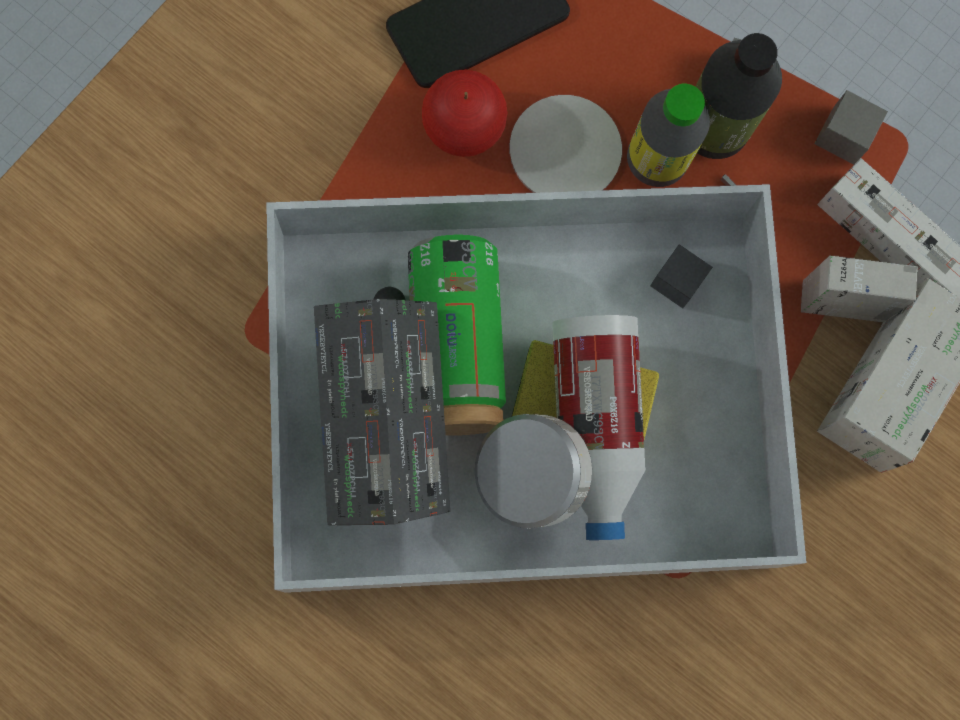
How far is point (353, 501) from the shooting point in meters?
0.979

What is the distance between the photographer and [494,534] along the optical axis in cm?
108.9

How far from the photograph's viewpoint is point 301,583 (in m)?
1.005

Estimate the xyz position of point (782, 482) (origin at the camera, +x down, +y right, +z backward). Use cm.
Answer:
(9.6, 23.7, -105.9)

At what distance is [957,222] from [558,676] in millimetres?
1278

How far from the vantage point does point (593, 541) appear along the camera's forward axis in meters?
1.092

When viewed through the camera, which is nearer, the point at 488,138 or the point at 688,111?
the point at 688,111

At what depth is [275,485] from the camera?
1018mm

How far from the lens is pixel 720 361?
1125 millimetres

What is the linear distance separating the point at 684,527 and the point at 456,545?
185 mm

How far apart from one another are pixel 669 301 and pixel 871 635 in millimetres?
316

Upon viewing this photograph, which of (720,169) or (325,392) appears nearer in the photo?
(325,392)

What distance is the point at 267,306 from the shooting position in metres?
1.122

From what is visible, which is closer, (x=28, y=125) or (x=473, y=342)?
(x=473, y=342)

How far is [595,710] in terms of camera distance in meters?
1.070

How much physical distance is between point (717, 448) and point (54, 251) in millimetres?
573

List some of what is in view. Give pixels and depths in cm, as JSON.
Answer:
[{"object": "bottle", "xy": [603, 410], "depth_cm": 102.4}, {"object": "can", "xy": [533, 471], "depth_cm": 100.3}]

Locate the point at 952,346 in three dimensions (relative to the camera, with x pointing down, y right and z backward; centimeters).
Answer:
(-1.1, 37.1, -106.3)
